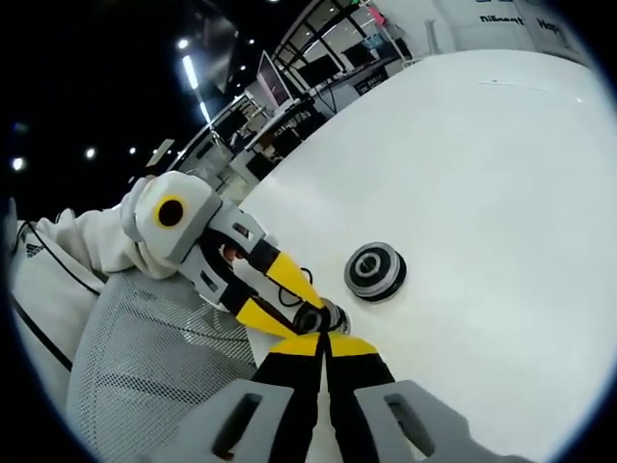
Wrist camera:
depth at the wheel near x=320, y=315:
0.133m.
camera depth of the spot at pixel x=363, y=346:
0.084m.
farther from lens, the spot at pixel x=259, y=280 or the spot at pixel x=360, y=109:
The spot at pixel x=360, y=109.
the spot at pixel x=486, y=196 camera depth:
0.120m.
